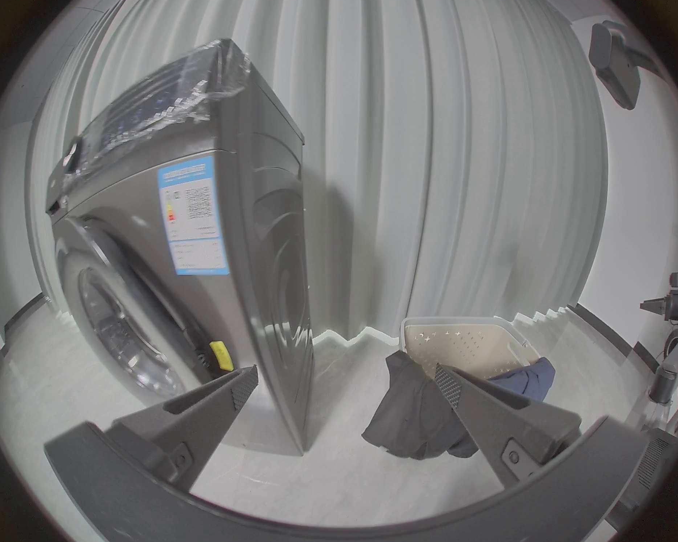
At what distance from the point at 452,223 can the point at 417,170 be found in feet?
0.831

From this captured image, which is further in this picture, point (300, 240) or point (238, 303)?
point (300, 240)

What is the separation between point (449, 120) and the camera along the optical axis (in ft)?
1.771

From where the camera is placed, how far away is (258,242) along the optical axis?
0.720 feet

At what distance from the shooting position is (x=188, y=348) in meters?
0.176

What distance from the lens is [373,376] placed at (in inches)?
27.76

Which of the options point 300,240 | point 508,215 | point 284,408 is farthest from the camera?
point 508,215

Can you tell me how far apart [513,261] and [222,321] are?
1.136 m

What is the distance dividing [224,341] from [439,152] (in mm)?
877

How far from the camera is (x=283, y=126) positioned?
0.276 meters

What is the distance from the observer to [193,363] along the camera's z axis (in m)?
0.174

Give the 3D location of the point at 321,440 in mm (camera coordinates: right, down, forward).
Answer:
(-58, 533, 469)

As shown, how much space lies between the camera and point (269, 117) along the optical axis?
0.213 m

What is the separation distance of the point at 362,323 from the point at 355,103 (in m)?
0.922

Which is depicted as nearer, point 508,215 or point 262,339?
point 262,339

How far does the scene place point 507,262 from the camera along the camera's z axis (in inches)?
29.30

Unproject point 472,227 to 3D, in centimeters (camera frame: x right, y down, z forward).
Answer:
(59.4, -19.7, 72.2)

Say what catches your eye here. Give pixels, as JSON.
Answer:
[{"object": "round door", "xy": [125, 337]}]
